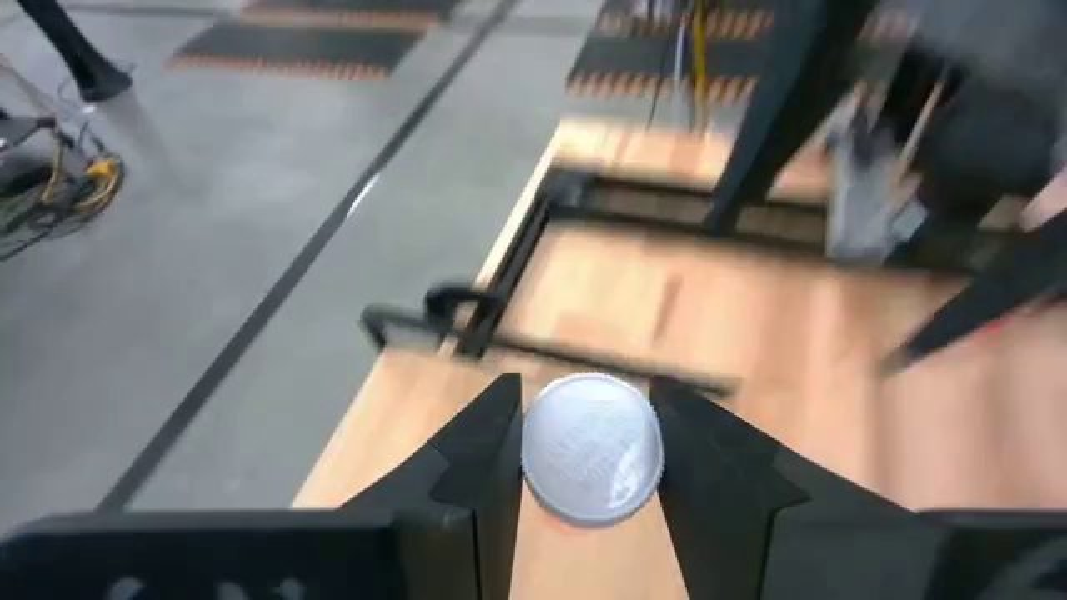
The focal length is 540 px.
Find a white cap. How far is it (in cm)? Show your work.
Pixel: (594, 449)
Edges: (592, 372), (592, 527)
Size in pixels = 527 − 372 = 155 px
Actual size ≈ 2.6 cm
Distance from the camera = focal length × actual size ÷ size in pixels = 540 × 2.6 ÷ 155 = 9.1 cm
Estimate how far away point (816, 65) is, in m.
0.157
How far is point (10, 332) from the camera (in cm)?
177.8
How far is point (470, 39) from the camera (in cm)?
266.6
